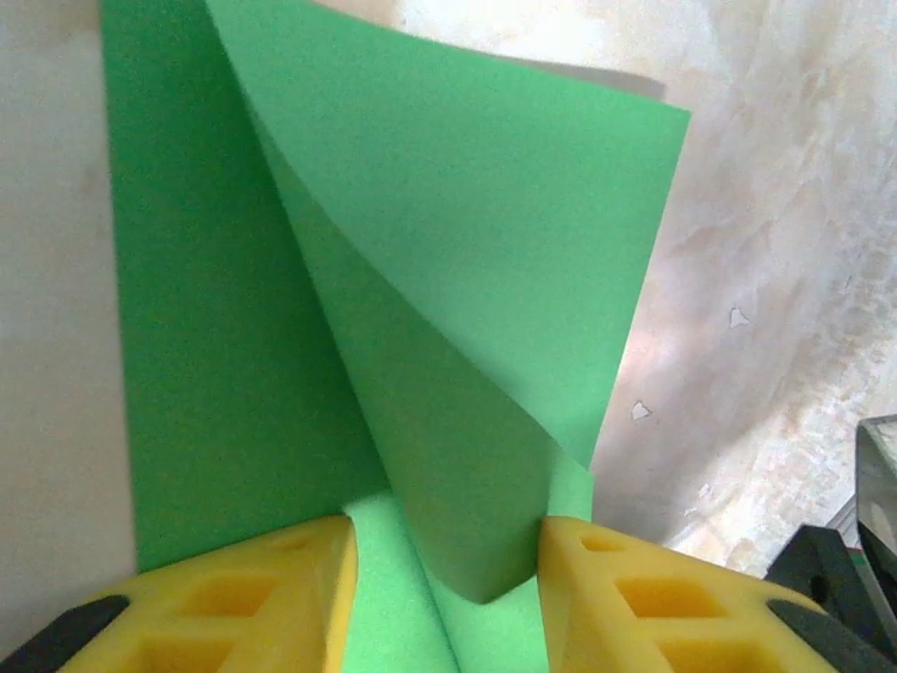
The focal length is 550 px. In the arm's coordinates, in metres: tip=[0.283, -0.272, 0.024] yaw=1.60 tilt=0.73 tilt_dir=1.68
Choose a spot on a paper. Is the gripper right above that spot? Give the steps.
Paper: pixel (402, 370)
Where the gripper would land: (444, 542)
Gap right in the image ~ -0.008 m
Gap up in the image ~ 0.036 m
Image right, in the arm's axes = (cos(yaw), sin(yaw)) = (cos(1.60), sin(1.60)) = (-0.029, 1.000)
Image up, in the arm's axes = (-sin(yaw), cos(yaw)) = (-1.000, -0.029)
Move = gap right * image right + gap up * image up = -0.008 * (-0.029, 1.000) + 0.036 * (-1.000, -0.029) = (-0.036, -0.009) m
Goal = tip + move = (0.283, -0.272) + (-0.036, -0.009) = (0.247, -0.281) m
Length of the move = sqrt((-0.036)**2 + (-0.009)**2) = 0.037 m
Lined up (within 0.02 m)? 0.037 >= 0.02, so no
